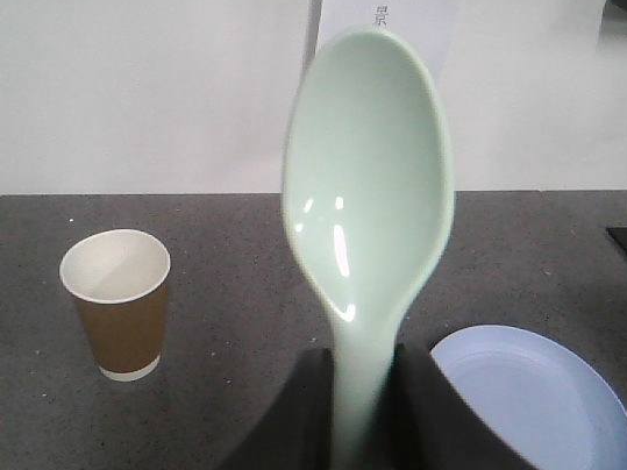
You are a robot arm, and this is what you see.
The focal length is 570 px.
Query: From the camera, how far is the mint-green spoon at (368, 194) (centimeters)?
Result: 12.9 centimeters
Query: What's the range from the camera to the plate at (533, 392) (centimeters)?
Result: 61.6 centimeters
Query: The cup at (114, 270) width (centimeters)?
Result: 7.5 centimeters
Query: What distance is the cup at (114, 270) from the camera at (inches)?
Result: 21.4 inches
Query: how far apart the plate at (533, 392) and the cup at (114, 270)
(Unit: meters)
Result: 0.446 meters
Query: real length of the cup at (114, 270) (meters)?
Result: 0.139 meters
